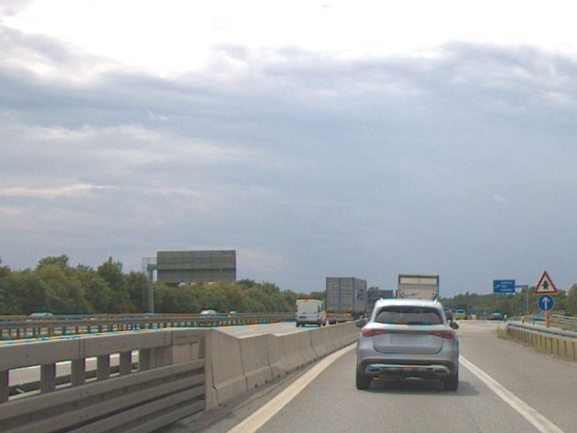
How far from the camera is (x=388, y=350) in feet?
73.6

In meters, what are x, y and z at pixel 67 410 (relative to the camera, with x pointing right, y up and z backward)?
(-1.88, -1.59, -11.41)

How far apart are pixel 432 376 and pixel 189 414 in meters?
6.74

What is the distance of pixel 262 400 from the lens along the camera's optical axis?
20.7 meters

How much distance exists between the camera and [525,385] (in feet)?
80.9

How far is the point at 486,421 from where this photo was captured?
1697cm

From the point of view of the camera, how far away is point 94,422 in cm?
1370

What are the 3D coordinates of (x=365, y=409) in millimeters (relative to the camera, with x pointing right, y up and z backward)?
(1115, -2684, -18924)

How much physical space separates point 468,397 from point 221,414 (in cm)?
476

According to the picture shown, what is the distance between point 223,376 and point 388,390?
363 centimetres

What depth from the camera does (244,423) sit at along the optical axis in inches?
655

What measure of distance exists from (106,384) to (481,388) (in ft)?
40.6

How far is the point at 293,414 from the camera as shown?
18003mm

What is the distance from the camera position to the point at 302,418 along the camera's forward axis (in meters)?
17.4

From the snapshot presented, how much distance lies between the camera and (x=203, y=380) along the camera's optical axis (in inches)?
719

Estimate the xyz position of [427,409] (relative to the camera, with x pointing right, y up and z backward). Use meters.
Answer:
(2.00, -2.68, -18.76)
